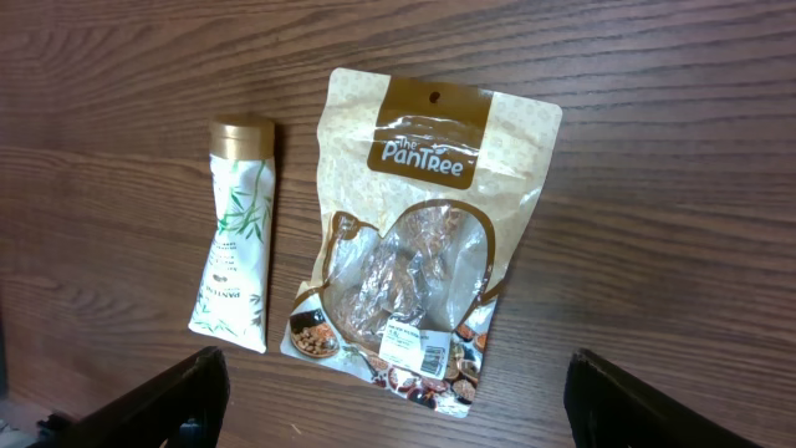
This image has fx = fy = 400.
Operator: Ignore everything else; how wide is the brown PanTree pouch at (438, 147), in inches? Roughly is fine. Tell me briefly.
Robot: The real-world width of the brown PanTree pouch at (438, 147) is close to 5 in.
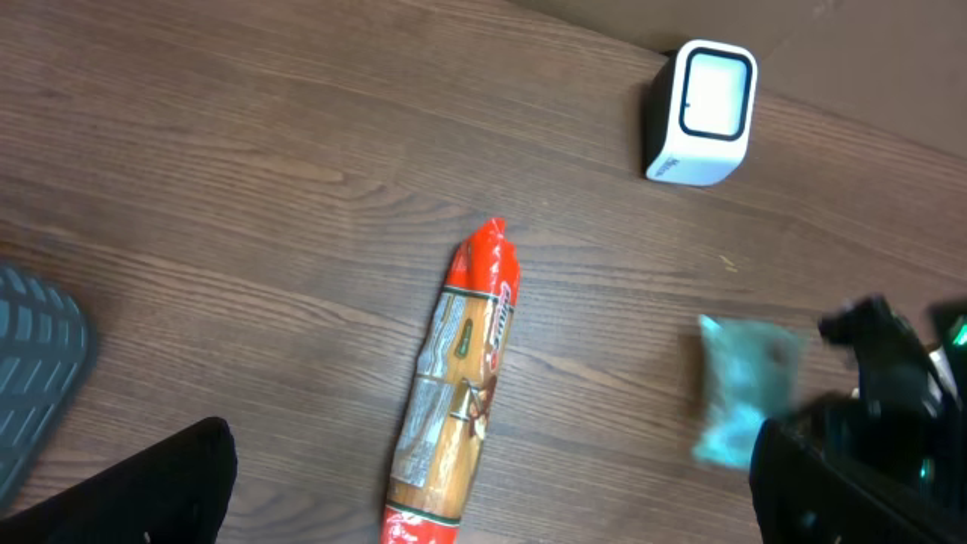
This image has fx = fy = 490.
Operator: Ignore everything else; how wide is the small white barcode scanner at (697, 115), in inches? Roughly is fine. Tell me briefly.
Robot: The real-world width of the small white barcode scanner at (697, 115) is close to 4 in.
